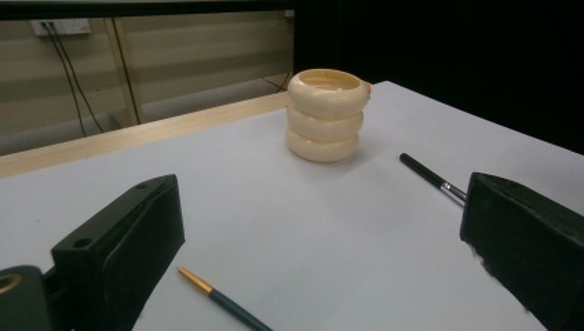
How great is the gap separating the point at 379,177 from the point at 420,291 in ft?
0.523

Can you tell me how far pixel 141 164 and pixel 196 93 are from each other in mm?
1367

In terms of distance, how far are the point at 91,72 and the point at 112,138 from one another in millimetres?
1061

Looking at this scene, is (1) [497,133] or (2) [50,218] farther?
(1) [497,133]

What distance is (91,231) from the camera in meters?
0.062

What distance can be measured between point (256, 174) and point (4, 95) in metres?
1.296

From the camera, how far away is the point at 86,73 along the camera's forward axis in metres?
1.254

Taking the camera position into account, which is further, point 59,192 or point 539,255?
point 59,192

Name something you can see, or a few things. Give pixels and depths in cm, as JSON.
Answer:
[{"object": "pencil", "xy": [219, 301], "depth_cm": 22.9}]

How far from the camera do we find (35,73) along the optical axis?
1138 mm

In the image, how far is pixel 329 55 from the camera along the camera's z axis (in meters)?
1.533

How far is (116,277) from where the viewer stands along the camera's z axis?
0.202 feet

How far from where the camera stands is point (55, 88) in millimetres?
1201

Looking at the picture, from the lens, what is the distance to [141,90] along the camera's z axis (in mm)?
1445

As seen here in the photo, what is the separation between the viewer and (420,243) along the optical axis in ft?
0.970

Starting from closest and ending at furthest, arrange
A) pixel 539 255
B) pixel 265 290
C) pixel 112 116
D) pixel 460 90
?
pixel 539 255, pixel 265 290, pixel 460 90, pixel 112 116

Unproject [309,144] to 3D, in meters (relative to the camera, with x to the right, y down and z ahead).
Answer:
(0.022, -0.028, 0.384)

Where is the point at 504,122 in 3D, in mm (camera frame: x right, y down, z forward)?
(634, -131, 884)
